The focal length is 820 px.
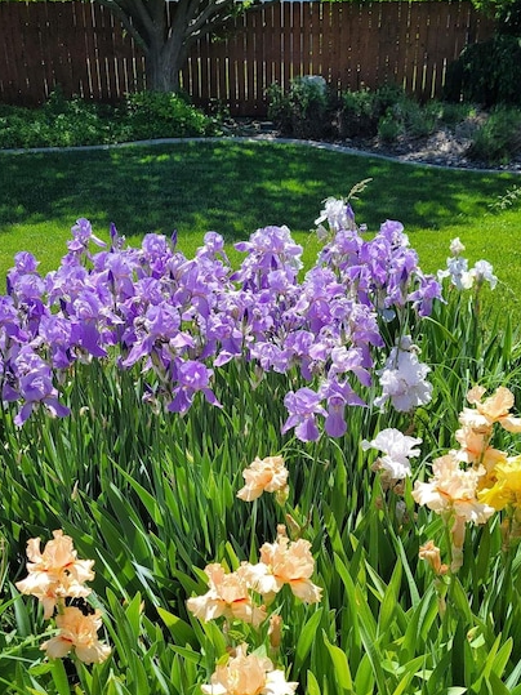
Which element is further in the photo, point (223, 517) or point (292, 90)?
point (292, 90)

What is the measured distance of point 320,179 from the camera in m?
8.55

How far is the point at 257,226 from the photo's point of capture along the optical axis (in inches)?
268

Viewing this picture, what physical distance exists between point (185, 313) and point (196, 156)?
743cm

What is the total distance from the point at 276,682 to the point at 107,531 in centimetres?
94

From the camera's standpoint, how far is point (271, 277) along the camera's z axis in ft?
8.43

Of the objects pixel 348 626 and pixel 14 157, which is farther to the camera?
pixel 14 157

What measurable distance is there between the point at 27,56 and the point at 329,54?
16.1 ft

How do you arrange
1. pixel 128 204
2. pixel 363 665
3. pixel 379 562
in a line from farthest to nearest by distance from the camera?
1. pixel 128 204
2. pixel 379 562
3. pixel 363 665

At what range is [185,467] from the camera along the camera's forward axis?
2127mm

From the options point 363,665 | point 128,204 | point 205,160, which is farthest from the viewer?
point 205,160

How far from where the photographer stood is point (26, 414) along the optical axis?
236 cm

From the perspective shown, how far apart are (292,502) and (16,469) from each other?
79 cm

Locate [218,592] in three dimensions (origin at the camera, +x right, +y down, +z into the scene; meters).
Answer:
(-0.07, 0.38, 1.26)

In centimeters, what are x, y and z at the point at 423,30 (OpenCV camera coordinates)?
(266, -513, 1352)

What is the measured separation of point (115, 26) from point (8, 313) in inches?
506

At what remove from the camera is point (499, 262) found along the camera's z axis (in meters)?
5.91

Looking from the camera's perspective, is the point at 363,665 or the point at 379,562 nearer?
the point at 363,665

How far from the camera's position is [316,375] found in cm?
232

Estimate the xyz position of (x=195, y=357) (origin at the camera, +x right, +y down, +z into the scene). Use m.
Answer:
(-0.19, 0.03, 2.49)

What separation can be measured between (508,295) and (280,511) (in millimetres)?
3334

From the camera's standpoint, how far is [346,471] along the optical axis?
7.23 ft

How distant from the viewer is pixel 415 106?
11.1 m
